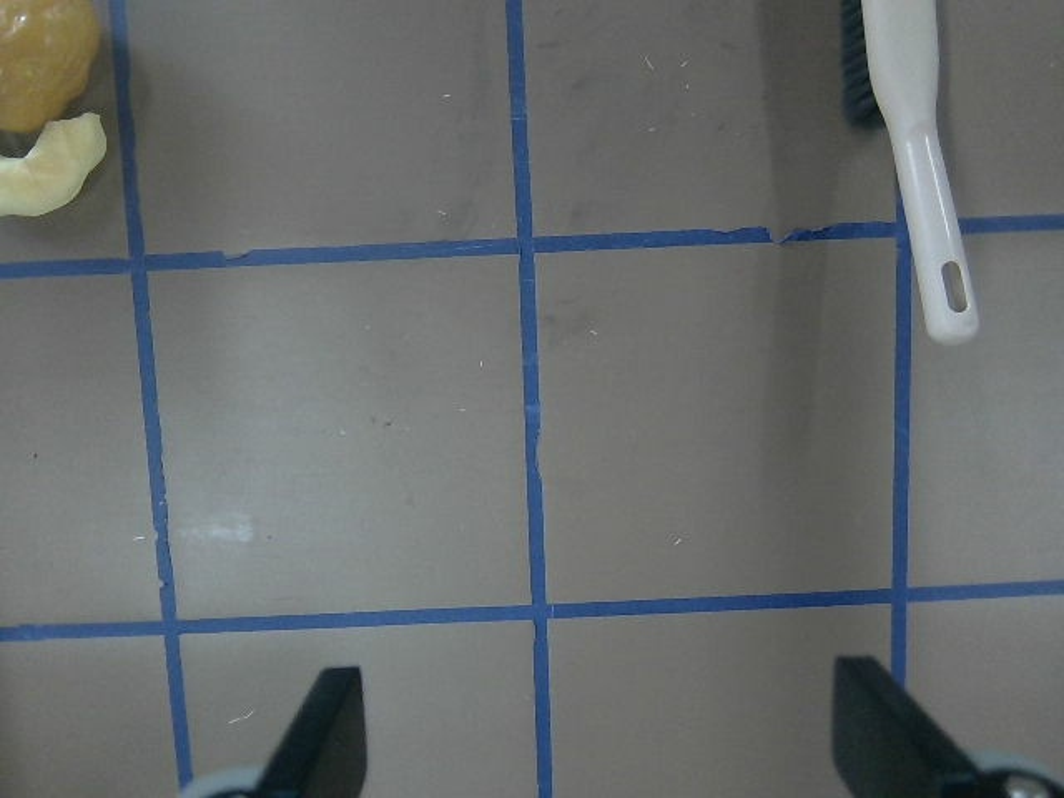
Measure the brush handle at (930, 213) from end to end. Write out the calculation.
Physical size ≈ 12.0 cm
Opposite edges: (913, 127), (956, 343)
Apparent size = √((956 - 913)² + (343 - 127)²) = 220 px
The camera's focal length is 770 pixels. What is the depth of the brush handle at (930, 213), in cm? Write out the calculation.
Depth = focal length · physical size / apparent size = 770 · 12.0 / 220 = 42.0 cm
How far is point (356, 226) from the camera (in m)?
0.483
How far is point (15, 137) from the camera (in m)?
0.475
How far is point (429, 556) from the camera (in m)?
0.507
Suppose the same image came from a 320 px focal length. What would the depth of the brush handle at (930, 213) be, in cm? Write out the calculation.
Depth = focal length · physical size / apparent size = 320 · 12.0 / 220 = 17.5 cm
